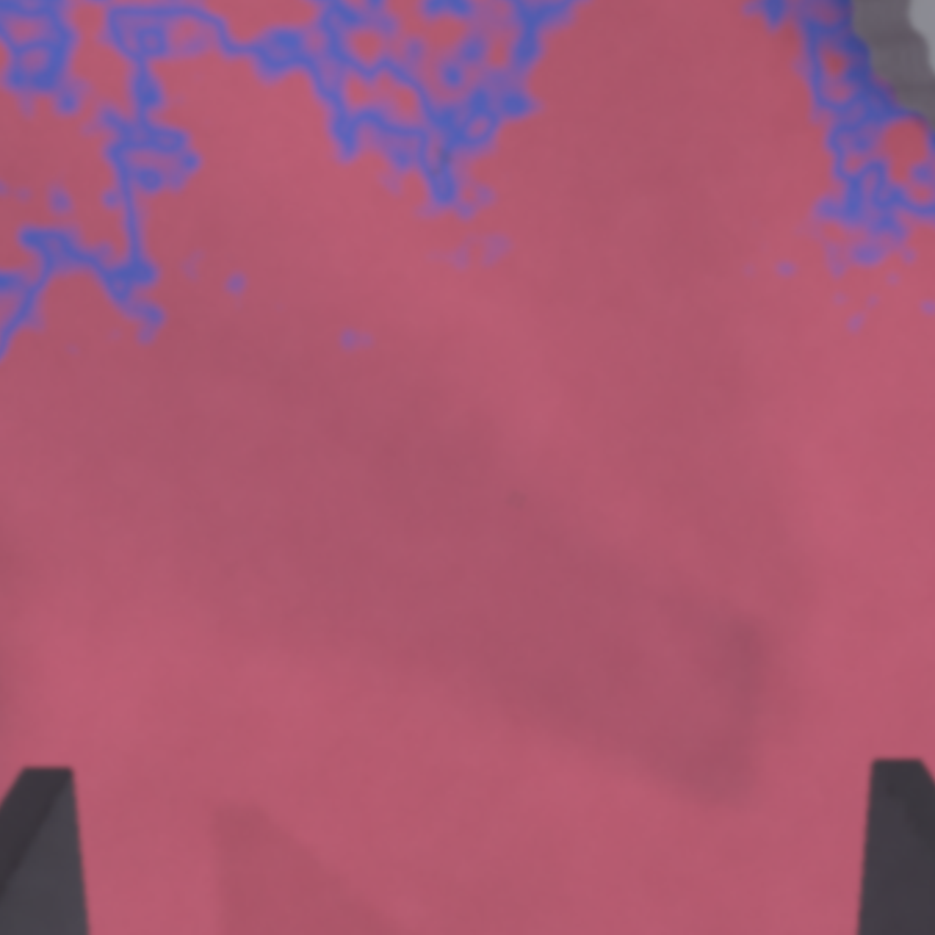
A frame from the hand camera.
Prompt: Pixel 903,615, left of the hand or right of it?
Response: right

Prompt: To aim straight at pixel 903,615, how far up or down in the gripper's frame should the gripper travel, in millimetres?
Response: up 17

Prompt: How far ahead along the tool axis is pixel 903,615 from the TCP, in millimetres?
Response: 16

